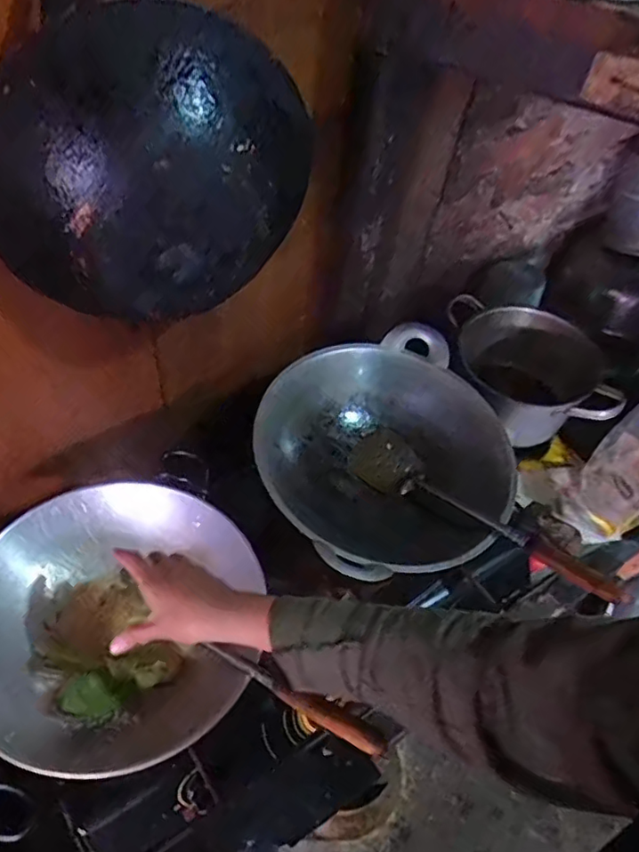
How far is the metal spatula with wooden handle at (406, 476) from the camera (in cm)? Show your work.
Endpoints: (360, 436), (615, 603)
Physical size ≈ 40.2 cm
Size in the image = √((615 − 360)² + (603 − 436)²) = 305 px
Focal length ≈ 580 px
Distance from the camera = focal length × physical size / size in the image = 580 × 40.2 / 305 = 76.4 cm
